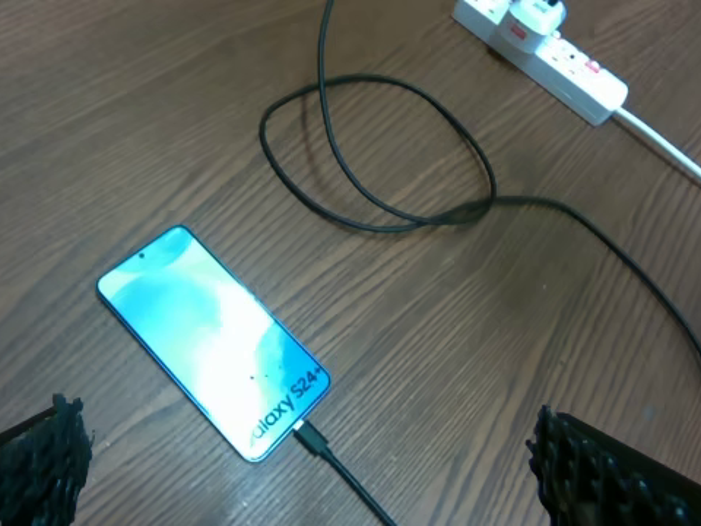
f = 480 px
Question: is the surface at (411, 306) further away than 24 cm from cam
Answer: Yes

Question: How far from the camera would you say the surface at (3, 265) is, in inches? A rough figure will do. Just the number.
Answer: 12

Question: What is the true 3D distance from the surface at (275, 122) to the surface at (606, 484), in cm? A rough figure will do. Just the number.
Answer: 38

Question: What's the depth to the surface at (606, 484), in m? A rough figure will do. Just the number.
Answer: 0.08

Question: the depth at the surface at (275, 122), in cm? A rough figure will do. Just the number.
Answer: 41

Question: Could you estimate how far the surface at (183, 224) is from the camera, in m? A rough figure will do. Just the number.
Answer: 0.34

